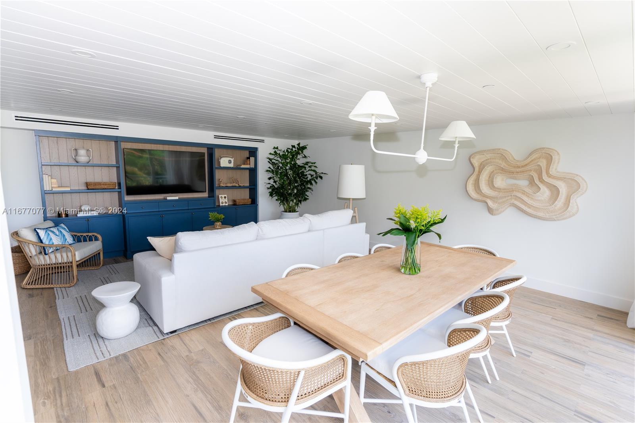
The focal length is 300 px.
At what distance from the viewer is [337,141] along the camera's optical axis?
646cm

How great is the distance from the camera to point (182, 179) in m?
5.91

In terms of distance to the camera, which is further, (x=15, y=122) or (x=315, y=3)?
(x=15, y=122)

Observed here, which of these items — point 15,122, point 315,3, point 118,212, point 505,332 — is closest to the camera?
point 315,3

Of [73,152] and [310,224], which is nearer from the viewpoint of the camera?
[310,224]

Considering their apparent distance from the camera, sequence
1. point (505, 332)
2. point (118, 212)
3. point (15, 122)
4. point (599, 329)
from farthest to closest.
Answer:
point (118, 212) → point (15, 122) → point (599, 329) → point (505, 332)

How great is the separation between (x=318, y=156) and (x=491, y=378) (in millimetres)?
5497

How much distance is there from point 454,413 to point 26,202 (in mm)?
6020

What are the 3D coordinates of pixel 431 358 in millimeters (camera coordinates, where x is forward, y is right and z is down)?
(1321, 504, 650)

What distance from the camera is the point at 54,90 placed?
2881 millimetres

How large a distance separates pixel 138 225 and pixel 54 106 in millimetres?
2129

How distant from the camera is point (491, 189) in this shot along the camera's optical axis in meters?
4.25

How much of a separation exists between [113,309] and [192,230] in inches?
135

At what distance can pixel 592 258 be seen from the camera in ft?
11.7

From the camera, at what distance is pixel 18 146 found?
14.3ft

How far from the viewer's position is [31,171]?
4.48 metres

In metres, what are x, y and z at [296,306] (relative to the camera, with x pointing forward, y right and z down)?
(1.65, -0.12, 0.53)

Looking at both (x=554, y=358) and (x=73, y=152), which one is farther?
(x=73, y=152)

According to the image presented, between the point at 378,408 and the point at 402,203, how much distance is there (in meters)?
3.85

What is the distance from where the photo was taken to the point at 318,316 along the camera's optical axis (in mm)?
1551

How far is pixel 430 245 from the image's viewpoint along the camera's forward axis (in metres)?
3.18

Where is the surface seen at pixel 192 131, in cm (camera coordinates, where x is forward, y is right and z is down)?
(582, -243, -156)

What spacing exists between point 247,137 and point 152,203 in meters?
2.40
